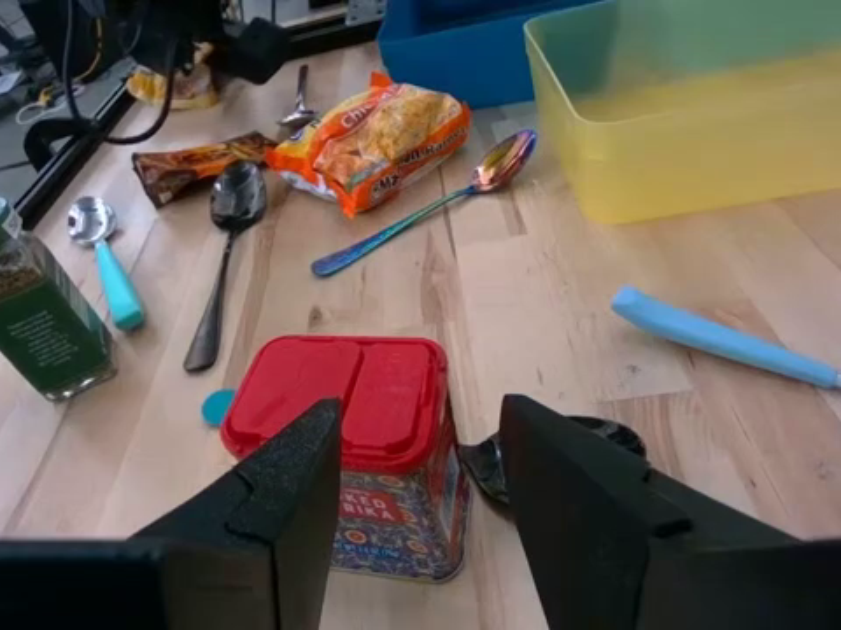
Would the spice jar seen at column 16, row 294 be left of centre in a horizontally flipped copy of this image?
No

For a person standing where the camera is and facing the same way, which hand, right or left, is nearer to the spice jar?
Left

